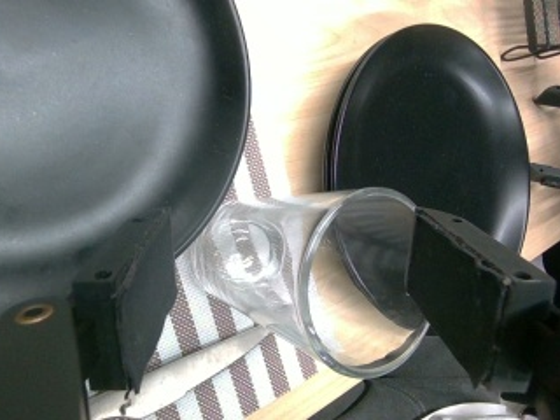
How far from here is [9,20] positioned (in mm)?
151

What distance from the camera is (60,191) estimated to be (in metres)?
0.162

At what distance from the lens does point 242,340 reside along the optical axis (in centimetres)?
22.1

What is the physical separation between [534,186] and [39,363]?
1.530 feet

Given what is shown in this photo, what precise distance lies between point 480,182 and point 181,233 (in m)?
0.255

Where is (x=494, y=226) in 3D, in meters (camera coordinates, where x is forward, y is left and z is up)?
(0.322, -0.175, -0.014)

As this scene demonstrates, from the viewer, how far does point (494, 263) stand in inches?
2.99

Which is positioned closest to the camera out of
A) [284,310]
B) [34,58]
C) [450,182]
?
[284,310]

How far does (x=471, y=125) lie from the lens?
1.022 feet

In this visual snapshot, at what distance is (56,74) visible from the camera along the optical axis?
0.161m

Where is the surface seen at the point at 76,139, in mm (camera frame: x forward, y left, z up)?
(166, 93, 32)

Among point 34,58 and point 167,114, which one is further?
point 167,114

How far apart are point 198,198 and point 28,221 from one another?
74 mm

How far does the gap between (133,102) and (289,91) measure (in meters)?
0.100

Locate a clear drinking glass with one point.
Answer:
(312, 282)

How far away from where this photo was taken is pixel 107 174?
0.173 m

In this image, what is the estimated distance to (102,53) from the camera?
171 millimetres

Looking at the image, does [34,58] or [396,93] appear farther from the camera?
[396,93]
